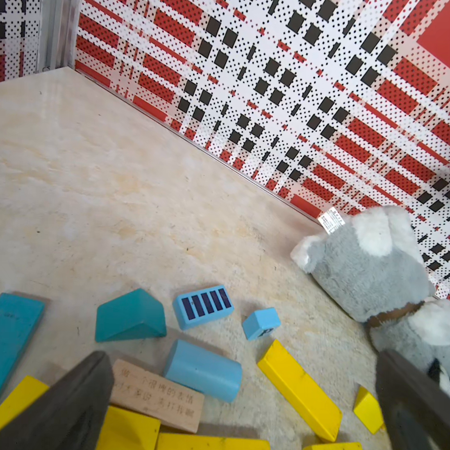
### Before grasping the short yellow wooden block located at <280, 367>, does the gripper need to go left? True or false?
False.

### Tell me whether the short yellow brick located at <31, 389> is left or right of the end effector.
Left.

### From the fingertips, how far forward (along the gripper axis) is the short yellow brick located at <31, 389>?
0.038 m.

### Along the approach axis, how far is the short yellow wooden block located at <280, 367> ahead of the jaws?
0.115 m.

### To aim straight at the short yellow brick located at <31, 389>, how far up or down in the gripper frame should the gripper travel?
Down by 0.075 m.

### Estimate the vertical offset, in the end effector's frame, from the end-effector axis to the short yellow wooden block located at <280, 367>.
Down by 0.166 m.

